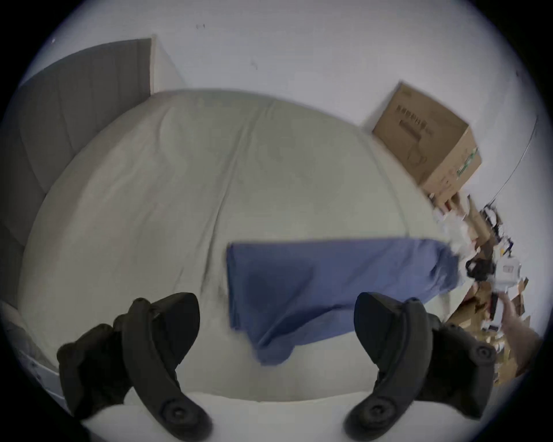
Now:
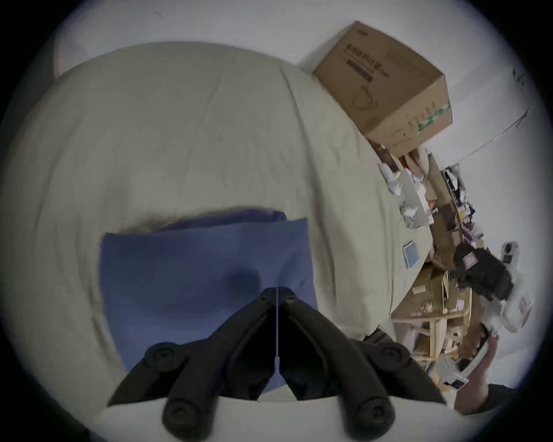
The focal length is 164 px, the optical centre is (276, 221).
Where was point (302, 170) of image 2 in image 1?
[397, 211]
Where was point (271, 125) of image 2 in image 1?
[376, 182]
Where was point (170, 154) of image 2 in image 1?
[340, 191]
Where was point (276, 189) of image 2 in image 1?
[391, 220]
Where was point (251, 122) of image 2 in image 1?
[367, 179]
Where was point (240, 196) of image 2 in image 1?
[379, 222]
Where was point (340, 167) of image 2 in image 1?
[413, 211]
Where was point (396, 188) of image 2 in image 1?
[444, 227]
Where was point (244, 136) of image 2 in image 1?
[368, 188]
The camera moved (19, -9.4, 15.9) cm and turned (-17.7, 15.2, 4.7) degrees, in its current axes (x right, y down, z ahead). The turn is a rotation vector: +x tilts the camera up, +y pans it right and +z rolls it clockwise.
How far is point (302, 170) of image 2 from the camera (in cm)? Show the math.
Match in image 1: (397, 211)
Lens distortion: too large to triangulate
Estimated depth ≈ 28.8 cm
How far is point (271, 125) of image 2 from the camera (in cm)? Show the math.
Match in image 1: (376, 182)
Lens distortion: too large to triangulate
Estimated depth ≈ 29.8 cm
